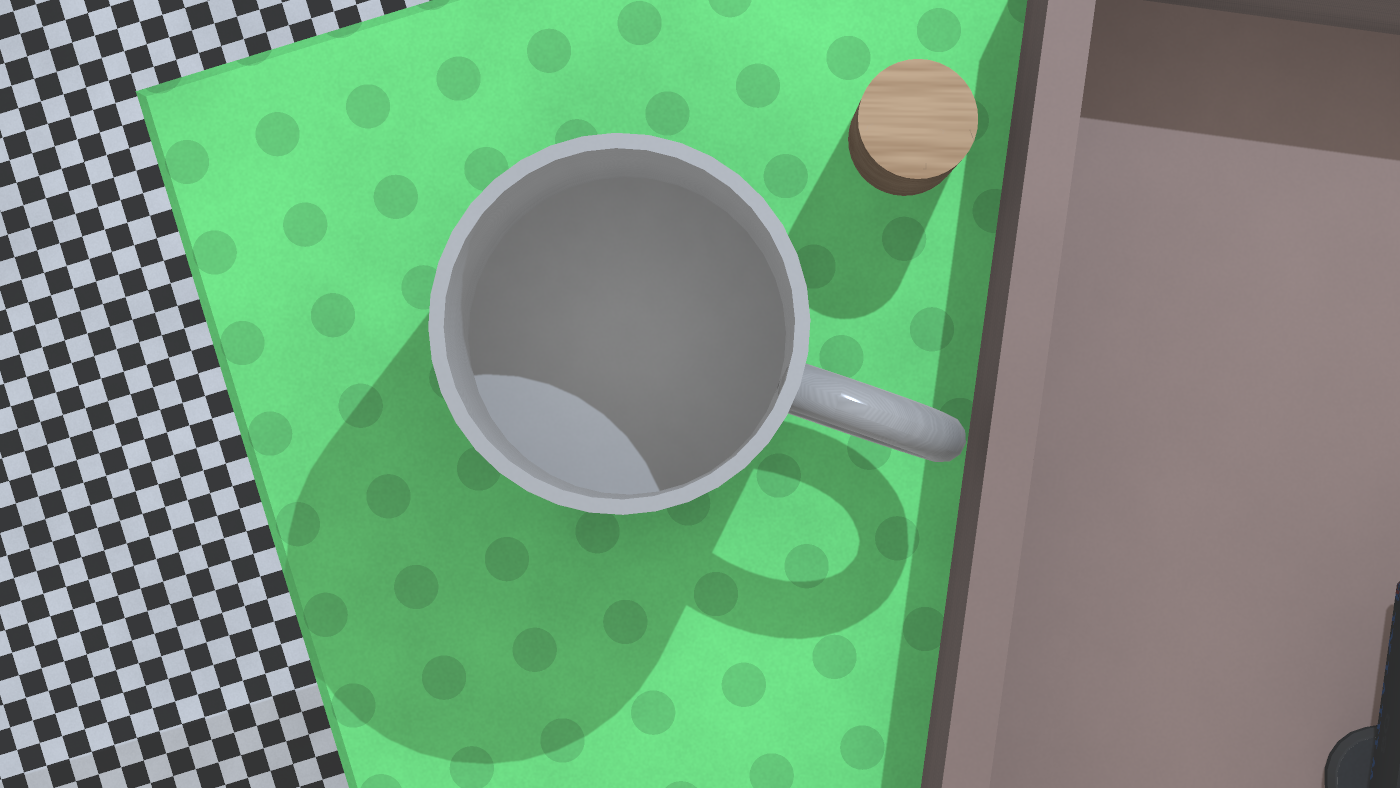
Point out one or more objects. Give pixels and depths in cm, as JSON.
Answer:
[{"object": "cylinder", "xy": [912, 127], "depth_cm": 96.0}]

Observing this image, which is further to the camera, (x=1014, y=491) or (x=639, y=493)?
(x=639, y=493)

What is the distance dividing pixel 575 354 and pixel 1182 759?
15.8 centimetres

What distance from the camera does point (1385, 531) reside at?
102.1 centimetres

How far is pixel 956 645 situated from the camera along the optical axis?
96.4 cm

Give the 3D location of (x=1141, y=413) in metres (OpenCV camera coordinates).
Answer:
(0.096, 0.004, 1.021)

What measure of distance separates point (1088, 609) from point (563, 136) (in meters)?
0.15

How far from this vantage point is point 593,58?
3.363ft

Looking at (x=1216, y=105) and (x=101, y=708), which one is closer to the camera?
(x=1216, y=105)

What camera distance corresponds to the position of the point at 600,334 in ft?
3.35

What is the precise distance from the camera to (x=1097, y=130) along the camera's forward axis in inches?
40.23

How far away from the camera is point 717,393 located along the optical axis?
1020mm

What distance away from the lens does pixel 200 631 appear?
1.78 metres

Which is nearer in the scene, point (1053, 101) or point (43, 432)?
point (1053, 101)

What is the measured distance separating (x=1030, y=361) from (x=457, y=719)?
16.0 centimetres

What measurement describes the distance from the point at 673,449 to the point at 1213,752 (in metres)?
0.13

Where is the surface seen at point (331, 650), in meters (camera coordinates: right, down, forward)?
(-0.080, 0.056, 1.024)

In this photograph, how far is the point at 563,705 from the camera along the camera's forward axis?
3.358ft
